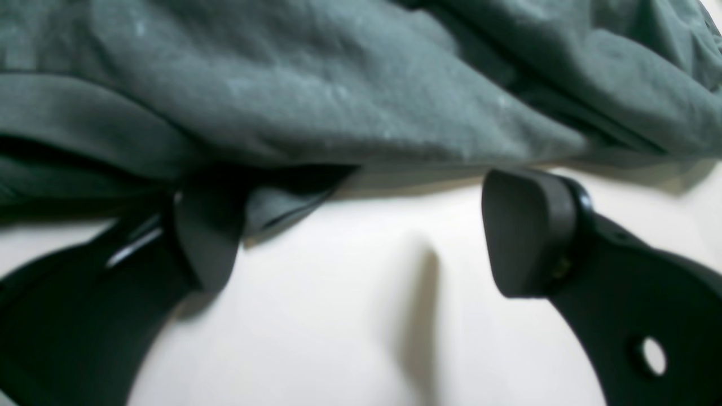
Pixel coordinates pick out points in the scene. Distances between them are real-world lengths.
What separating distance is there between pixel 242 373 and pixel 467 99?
0.137m

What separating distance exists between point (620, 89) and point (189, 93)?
21.1 centimetres

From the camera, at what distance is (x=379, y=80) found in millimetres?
114

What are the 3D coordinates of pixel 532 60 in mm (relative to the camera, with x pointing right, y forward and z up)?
(87, 159, 76)

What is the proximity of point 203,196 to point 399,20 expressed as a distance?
0.344 feet

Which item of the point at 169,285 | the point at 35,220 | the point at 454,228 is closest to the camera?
the point at 169,285

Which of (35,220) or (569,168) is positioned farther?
(569,168)

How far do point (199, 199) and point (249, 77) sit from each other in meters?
0.049

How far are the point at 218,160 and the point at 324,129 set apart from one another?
3.7 centimetres

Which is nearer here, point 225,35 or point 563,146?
point 225,35

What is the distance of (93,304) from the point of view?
0.054m

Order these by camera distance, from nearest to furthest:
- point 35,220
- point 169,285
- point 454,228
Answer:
1. point 169,285
2. point 35,220
3. point 454,228

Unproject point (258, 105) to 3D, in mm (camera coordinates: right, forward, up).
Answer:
(-35, 99, 33)

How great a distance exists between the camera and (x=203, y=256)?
0.245 ft

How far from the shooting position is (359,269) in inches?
4.74

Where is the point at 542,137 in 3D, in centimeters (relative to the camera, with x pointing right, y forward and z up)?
(9.4, 16.4, 3.7)

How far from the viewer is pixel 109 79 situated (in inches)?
3.57

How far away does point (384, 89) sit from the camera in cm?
11.5

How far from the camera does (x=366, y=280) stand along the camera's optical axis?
0.396ft

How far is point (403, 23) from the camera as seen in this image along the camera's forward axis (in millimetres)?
125

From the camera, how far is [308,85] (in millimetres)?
106

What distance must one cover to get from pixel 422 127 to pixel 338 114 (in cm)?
3.6

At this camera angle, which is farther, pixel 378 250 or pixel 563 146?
pixel 563 146
